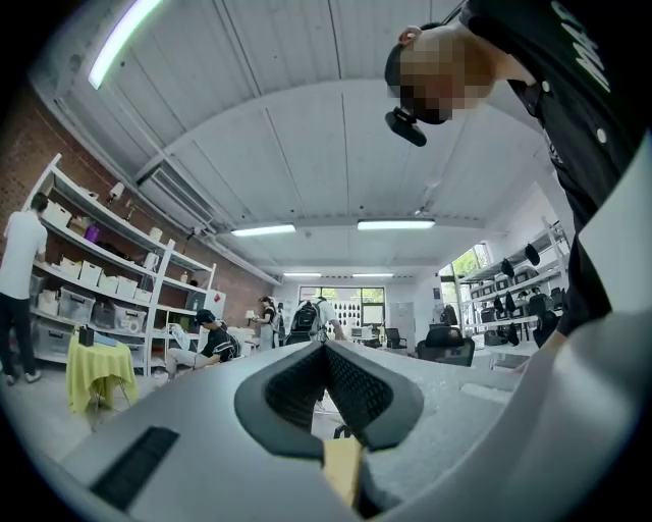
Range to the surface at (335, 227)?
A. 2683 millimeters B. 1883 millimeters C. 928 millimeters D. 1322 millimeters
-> A
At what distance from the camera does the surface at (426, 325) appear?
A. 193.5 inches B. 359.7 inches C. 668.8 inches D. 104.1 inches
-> A
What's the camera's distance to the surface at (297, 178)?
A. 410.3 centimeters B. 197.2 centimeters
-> B
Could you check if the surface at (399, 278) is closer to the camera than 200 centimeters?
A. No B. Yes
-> A
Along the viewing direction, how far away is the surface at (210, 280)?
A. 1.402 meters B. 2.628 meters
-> B
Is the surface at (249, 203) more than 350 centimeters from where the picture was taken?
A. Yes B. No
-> B
